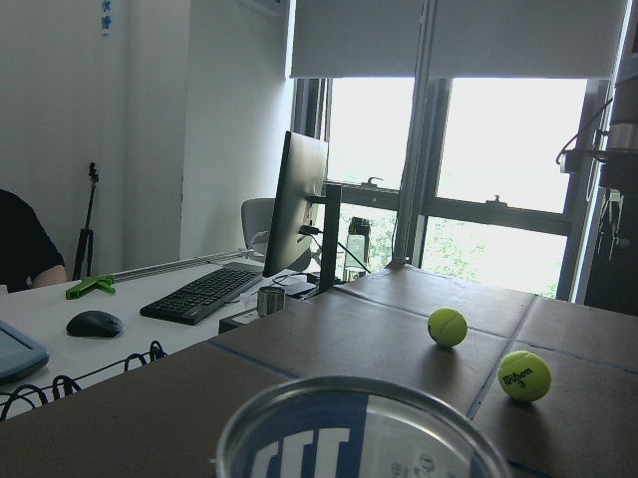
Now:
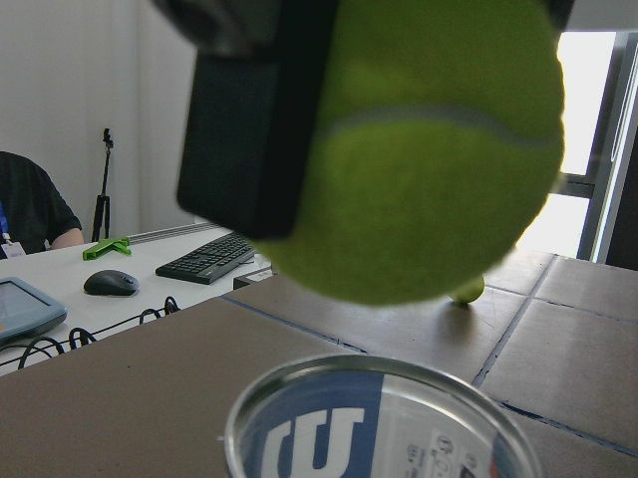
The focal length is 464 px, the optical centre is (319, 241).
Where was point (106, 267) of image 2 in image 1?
[89, 307]
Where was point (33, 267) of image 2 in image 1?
[15, 307]
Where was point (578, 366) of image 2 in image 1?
[559, 412]
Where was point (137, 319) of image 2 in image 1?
[121, 364]
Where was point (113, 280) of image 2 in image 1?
[96, 321]
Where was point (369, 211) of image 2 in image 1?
moved
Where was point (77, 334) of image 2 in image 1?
[60, 381]
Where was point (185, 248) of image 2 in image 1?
[170, 287]
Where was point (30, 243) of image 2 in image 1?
[12, 281]
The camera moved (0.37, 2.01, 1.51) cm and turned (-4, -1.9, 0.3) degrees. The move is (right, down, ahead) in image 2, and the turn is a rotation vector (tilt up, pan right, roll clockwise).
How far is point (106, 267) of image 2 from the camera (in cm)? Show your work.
Same point in image 1: (89, 307)
Lens distortion: small
Corrected for the turn = (89, 307) rotated by (4, 1.9, -0.3) degrees = (110, 275)
Parallax in y = 275 - 267 = 8 px, too small to triangulate
Estimated depth: about 111.1 cm
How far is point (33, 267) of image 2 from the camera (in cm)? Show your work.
Same point in image 1: (15, 307)
Lens distortion: small
Corrected for the turn = (15, 307) rotated by (4, 1.9, -0.3) degrees = (39, 275)
Parallax in y = 275 - 267 = 8 px, too small to triangulate
Estimated depth: about 107.1 cm
